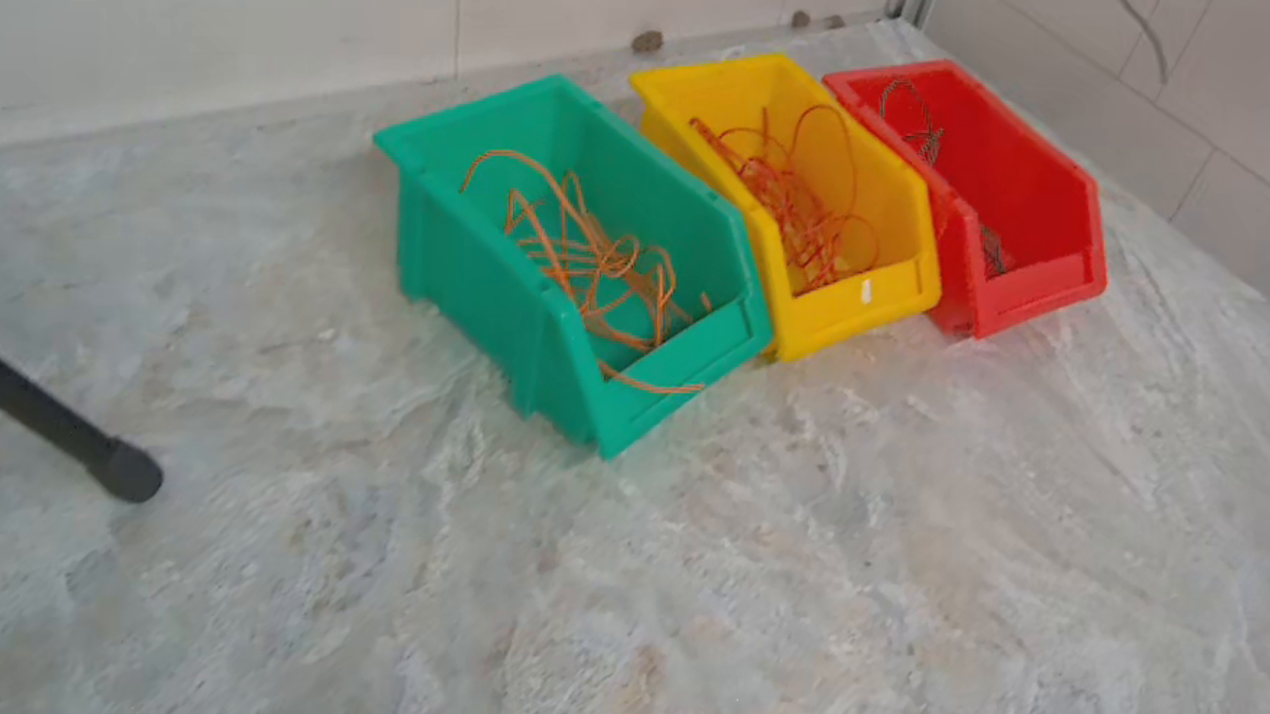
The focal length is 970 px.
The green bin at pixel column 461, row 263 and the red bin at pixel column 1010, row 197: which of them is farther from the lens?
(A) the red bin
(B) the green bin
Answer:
(A)
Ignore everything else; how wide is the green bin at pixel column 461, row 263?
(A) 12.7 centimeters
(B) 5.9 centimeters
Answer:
(A)
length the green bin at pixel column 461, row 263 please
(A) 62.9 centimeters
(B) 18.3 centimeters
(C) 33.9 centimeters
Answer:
(B)
